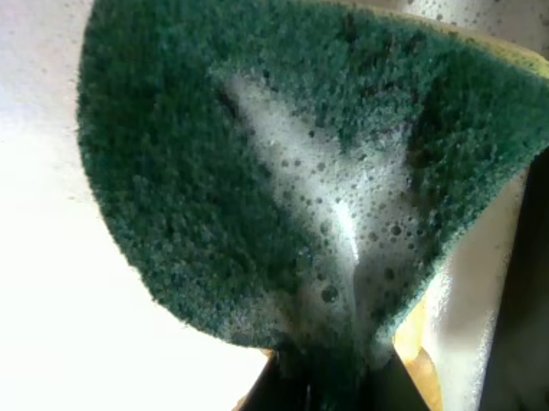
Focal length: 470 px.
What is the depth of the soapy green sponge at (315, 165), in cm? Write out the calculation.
Physical size ≈ 5.4 cm
Endpoints: (267, 347), (357, 8)
Size in the image = √((357 − 267)² + (347 − 8)²) = 351 px
Depth = focal length × physical size ÷ size in the image = 470 × 5.4 ÷ 351 = 7.2 cm
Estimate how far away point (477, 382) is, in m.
0.158
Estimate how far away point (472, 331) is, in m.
0.149
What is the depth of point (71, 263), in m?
0.120
